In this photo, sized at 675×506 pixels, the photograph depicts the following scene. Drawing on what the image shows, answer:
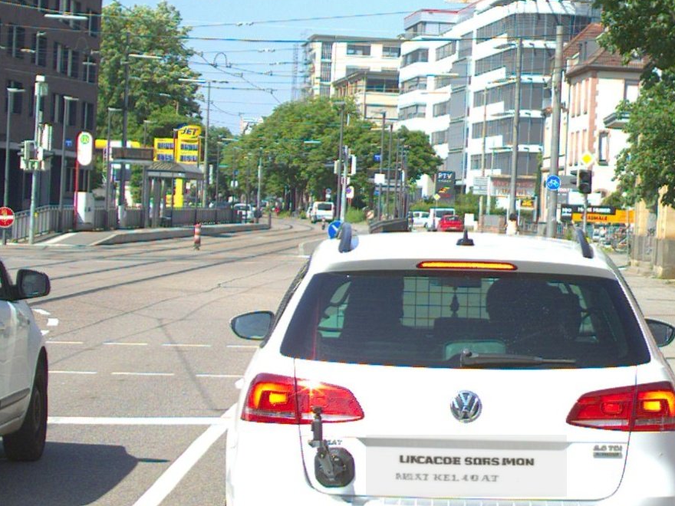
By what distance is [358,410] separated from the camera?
924 cm

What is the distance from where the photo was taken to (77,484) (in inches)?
558

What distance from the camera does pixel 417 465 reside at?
29.3 ft

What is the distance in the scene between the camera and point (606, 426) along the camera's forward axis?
29.4ft

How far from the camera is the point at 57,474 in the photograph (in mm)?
14665

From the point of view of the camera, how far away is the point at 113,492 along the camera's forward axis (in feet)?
45.5

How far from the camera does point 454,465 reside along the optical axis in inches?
353

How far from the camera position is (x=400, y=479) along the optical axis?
8717mm

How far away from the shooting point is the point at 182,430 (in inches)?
673
